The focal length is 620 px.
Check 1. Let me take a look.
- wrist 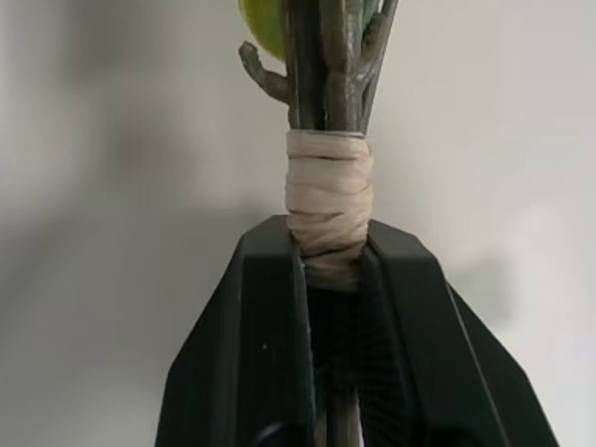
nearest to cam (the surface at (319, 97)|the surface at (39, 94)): the surface at (319, 97)
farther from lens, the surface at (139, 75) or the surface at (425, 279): the surface at (139, 75)
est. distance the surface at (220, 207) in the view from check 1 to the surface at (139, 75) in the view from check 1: 29 mm
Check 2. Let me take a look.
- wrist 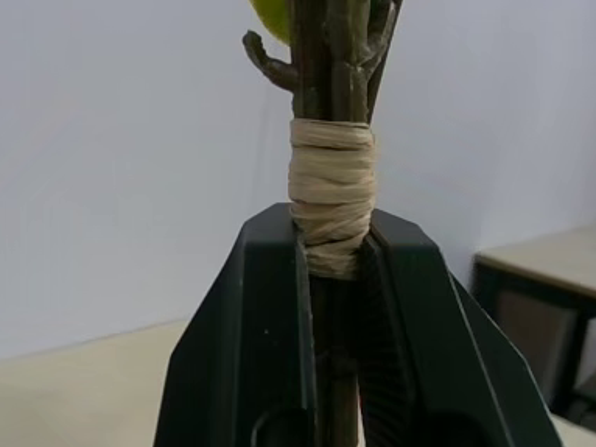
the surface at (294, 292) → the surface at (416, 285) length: 14 mm
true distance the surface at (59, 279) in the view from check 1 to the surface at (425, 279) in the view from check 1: 68 mm
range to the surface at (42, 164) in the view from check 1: 112 mm
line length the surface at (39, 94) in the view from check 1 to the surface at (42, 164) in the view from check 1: 13 mm
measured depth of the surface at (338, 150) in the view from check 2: 85 mm
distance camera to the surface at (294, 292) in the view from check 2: 70 mm
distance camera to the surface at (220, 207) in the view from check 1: 116 mm
